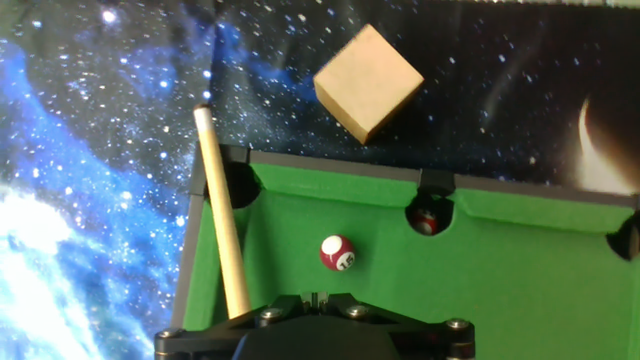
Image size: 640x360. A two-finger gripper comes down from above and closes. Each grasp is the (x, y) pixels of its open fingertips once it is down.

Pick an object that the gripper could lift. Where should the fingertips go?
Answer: [[329, 55], [404, 125]]

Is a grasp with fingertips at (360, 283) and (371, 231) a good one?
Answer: No

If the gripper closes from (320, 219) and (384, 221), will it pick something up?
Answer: No

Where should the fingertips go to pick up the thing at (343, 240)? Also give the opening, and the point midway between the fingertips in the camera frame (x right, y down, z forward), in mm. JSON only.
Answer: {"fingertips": [[305, 249], [369, 251]], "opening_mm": 45, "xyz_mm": [10, 53, 319]}

